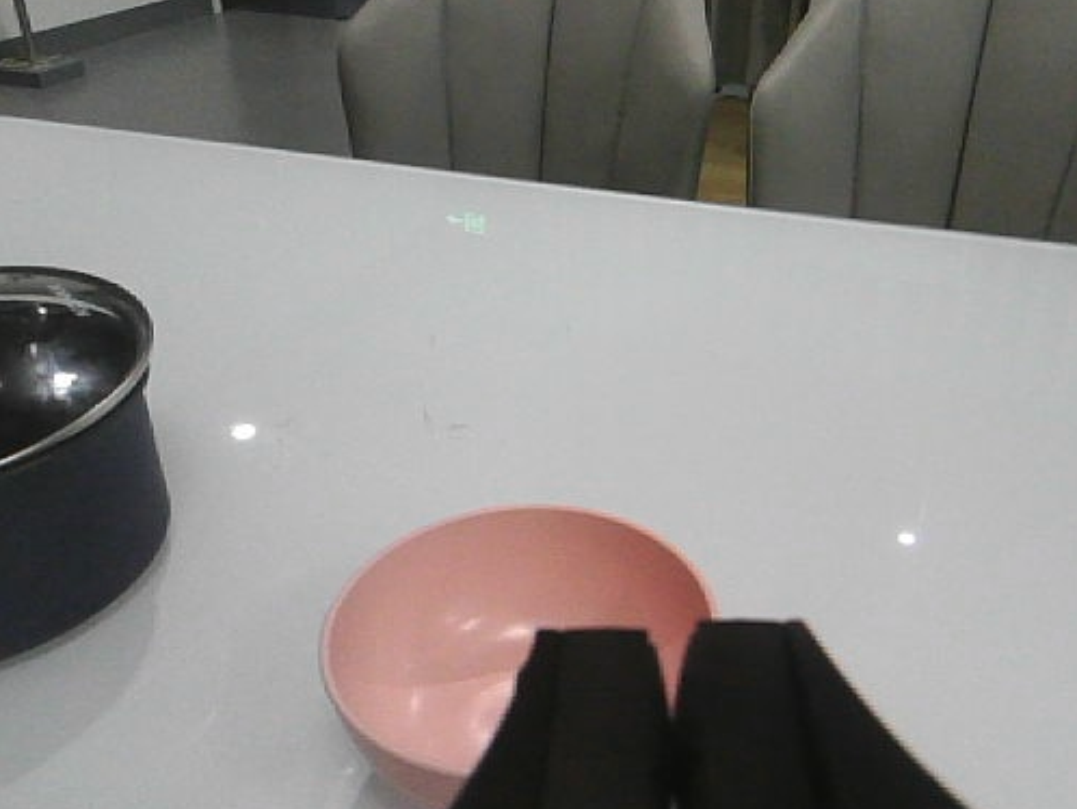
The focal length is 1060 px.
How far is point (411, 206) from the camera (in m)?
0.85
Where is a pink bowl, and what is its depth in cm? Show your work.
Pixel: (429, 632)
Edge pixels: (341, 713), (672, 549)
Apparent size = sqrt((672 - 341)**2 + (713 - 549)**2) = 369 px
True size ~ 13.3 cm
Distance = focal length * true size / apparent size = 1060 * 13.3 / 369 = 38.2 cm
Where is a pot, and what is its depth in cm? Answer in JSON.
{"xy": [63, 492], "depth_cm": 40.7}
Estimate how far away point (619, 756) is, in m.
0.10
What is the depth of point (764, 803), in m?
0.09
